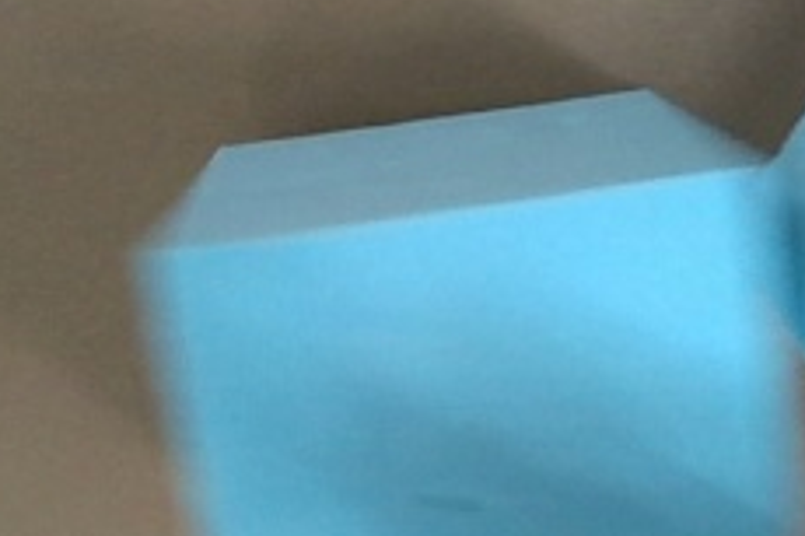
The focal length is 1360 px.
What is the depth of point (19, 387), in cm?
20.4
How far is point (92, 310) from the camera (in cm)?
20.1
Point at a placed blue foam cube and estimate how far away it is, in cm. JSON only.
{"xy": [474, 355], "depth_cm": 13.8}
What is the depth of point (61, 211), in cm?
19.9
